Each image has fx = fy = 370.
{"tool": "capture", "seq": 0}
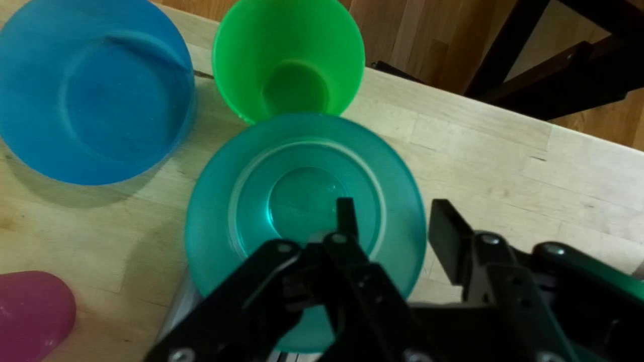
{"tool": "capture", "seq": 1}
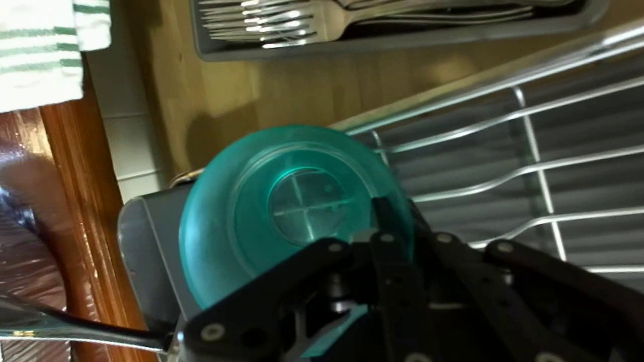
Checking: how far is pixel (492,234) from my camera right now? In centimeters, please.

about 23 cm

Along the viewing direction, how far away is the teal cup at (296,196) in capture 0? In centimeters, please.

about 18 cm

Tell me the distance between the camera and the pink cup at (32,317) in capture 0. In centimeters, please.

about 21 cm

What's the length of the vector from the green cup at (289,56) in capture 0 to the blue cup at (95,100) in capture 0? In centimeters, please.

about 14 cm

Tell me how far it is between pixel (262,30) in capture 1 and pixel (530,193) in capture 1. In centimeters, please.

about 23 cm

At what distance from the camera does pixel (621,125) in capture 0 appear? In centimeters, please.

about 120 cm

